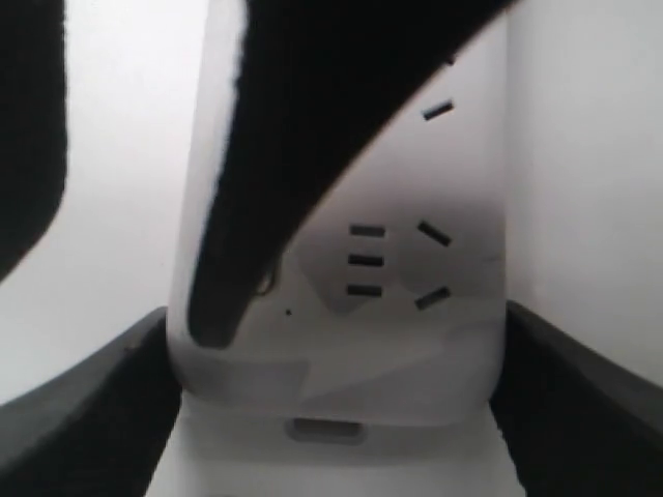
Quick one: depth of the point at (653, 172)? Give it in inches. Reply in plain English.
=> Seen from the camera, the point at (653, 172) lies at a depth of 5.9 in.
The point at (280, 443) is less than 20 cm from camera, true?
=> Yes.
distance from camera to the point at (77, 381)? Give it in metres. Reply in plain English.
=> Along the camera's viewing axis, the point at (77, 381) is 0.083 m out.
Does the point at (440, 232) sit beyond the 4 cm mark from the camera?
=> Yes.
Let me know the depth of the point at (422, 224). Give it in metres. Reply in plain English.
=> The point at (422, 224) has a depth from the camera of 0.104 m.
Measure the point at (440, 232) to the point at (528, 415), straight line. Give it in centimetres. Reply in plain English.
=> In the real scene, the point at (440, 232) and the point at (528, 415) are separated by 3.6 cm, point to point.
